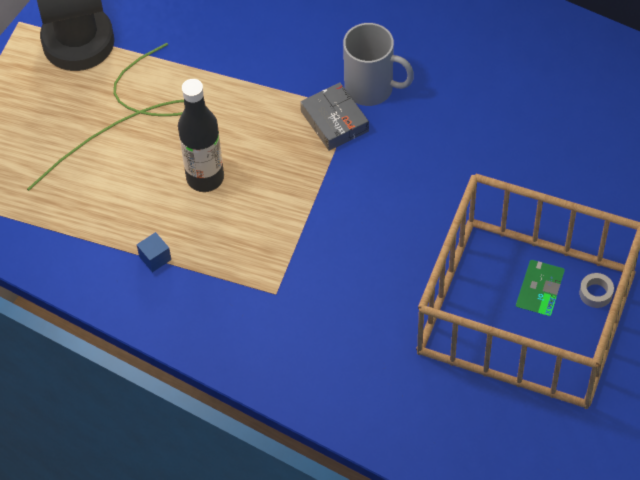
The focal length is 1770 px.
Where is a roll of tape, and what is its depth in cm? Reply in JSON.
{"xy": [597, 281], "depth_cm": 263.3}
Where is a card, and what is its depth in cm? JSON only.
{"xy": [540, 287], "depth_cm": 264.0}
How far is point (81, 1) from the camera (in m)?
2.76
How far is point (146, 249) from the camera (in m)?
2.65
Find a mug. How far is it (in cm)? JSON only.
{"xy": [371, 64], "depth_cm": 273.5}
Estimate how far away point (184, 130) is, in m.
2.62
